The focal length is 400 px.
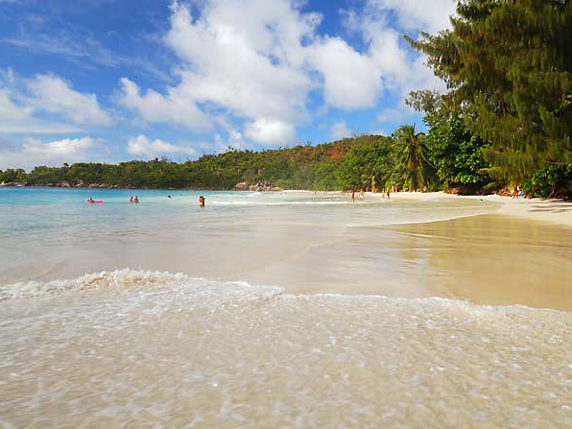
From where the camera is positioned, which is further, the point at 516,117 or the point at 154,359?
the point at 516,117

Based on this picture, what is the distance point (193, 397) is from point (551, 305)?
330 centimetres

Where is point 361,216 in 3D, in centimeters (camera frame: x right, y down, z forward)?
(350, 12, 1786)

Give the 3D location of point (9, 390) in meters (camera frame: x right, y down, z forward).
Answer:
(-1.47, 0.95, 2.21)

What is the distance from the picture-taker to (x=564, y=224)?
39.8 ft

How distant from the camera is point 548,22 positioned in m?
14.5

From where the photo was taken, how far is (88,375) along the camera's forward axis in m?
2.34

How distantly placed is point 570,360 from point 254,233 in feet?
29.5

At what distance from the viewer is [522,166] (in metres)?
16.8

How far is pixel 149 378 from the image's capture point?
2.26 meters

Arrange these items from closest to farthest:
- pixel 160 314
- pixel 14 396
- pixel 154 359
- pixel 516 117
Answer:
1. pixel 14 396
2. pixel 154 359
3. pixel 160 314
4. pixel 516 117

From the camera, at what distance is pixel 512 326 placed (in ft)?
9.42

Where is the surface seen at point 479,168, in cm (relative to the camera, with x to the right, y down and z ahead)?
(1968, -462, 3877)

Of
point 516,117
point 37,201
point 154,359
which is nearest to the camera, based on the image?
point 154,359

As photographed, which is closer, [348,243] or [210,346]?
[210,346]

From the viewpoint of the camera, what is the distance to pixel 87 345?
2.86 m

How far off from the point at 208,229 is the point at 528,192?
21.5m

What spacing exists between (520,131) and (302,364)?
18575 millimetres

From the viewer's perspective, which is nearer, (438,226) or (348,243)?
(348,243)

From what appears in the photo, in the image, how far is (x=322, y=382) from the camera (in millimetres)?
2095

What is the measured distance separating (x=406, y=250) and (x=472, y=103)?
20.7 meters

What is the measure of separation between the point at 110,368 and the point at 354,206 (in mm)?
26757

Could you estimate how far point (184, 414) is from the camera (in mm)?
1839
